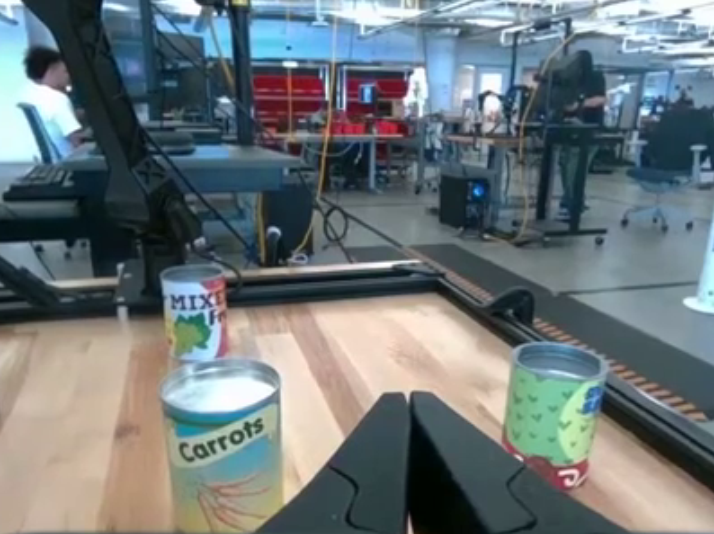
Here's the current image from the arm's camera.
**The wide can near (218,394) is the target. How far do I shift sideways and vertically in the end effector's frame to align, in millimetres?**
81 mm to the left, 91 mm down

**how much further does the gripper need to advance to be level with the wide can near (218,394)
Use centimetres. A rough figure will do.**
18 cm

